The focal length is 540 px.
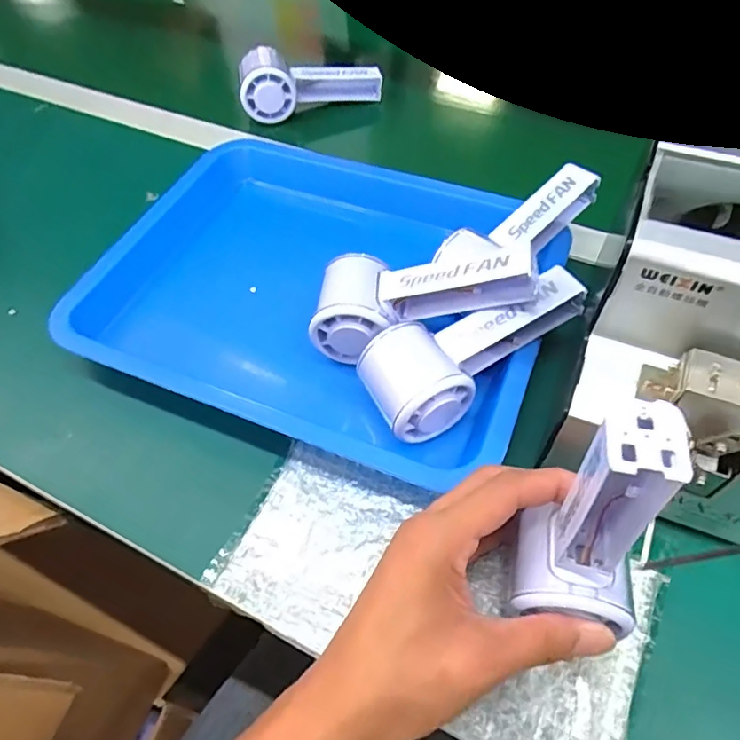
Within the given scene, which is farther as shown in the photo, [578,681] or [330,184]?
[330,184]

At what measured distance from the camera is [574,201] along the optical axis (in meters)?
0.415

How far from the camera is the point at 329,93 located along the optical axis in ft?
2.012

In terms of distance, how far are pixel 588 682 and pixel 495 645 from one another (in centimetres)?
8.1

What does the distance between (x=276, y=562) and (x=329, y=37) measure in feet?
3.280

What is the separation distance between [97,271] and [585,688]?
16.49 inches

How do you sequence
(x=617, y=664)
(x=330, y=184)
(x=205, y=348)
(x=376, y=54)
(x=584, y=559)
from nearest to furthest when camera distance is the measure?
(x=584, y=559) < (x=617, y=664) < (x=205, y=348) < (x=330, y=184) < (x=376, y=54)

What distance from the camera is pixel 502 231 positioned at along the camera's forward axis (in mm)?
406

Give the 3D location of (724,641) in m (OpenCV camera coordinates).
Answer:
(0.189, 0.145, 0.290)

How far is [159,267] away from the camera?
0.463 metres

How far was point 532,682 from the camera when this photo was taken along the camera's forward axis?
0.905 feet

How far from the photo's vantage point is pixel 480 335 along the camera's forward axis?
348mm

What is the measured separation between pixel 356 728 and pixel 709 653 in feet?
0.649

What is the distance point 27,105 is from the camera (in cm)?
63.6

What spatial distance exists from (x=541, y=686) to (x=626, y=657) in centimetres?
4.8

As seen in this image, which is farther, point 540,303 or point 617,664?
point 540,303

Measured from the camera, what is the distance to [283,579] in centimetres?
31.0

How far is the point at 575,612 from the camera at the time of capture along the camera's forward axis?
0.250 meters

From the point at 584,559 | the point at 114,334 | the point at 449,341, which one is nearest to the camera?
the point at 584,559

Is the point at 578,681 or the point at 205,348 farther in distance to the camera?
the point at 205,348

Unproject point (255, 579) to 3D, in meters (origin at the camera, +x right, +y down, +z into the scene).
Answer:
(-0.065, 0.120, 0.310)

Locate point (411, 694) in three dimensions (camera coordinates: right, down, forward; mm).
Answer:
(17, 135, 226)

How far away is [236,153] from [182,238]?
97 mm
